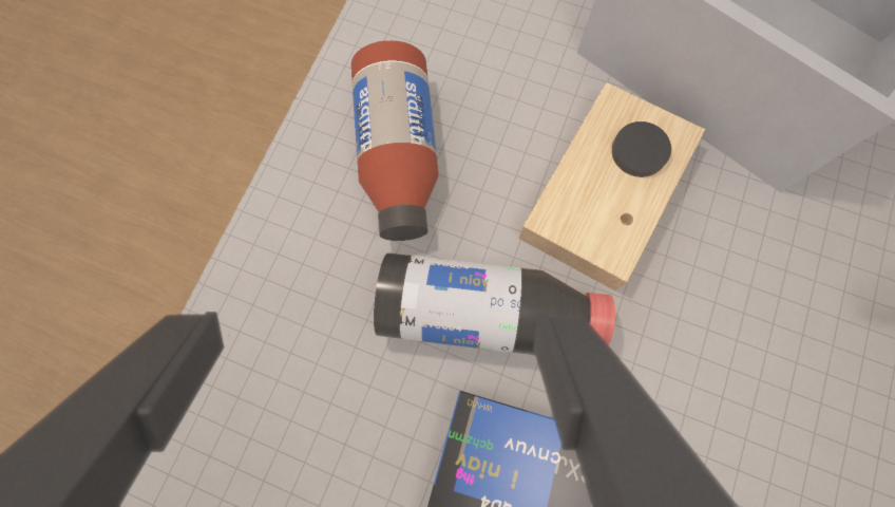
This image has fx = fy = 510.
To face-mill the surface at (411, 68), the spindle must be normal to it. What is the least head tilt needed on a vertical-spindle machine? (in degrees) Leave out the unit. 38
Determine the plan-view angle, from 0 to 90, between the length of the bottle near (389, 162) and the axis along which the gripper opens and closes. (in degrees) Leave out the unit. 84
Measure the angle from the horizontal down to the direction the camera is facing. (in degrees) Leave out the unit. 75
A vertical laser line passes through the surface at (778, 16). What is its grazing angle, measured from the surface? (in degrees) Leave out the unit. 90
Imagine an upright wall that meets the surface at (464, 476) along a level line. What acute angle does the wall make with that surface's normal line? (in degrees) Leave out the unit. 0
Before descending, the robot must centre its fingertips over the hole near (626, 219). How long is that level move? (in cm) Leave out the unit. 15
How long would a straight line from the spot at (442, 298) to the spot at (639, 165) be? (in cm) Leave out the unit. 15
